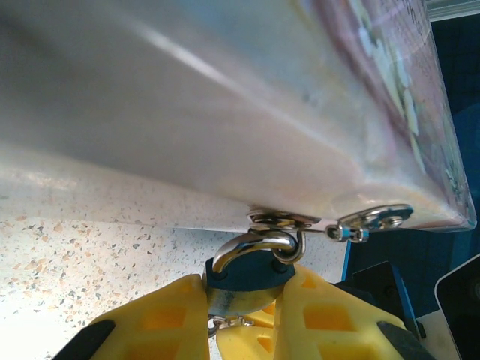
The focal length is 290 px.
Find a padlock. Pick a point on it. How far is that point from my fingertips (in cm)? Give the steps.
Where the fingertips would meet: pixel (243, 286), depth ≈ 9.3 cm
Padlock: pixel (244, 277), depth ≈ 7.9 cm
Ahead = object depth - fingertip depth = 7.9 - 9.3 = -1.4 cm
Right of the fingertips ≈ 0.0 cm
Down from the fingertips ≈ -0.8 cm
Straight-line distance = √(ahead² + right² + down²) = √((-1.4)² + 0.0² + (-0.8)²) = 1.6 cm
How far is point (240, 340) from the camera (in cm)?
10.8
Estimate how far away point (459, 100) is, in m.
0.550
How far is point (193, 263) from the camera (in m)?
0.218
